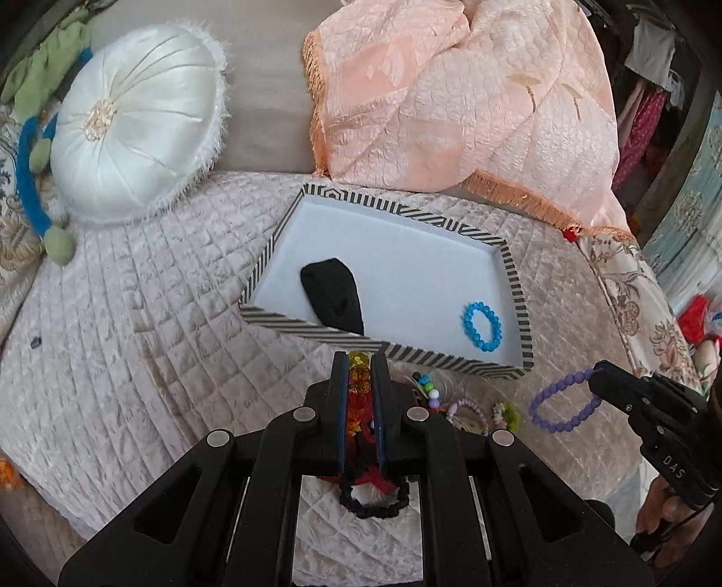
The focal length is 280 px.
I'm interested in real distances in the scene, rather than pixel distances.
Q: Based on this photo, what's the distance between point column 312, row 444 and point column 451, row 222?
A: approx. 15.6 inches
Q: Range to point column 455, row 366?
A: approx. 10.9 inches
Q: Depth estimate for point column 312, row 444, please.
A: approx. 2.8 inches
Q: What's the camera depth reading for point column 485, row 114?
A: approx. 14.9 inches
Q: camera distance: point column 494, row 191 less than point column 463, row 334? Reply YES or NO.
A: NO
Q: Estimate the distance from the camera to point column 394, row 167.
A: approx. 18.3 inches
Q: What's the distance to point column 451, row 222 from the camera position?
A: approx. 15.7 inches
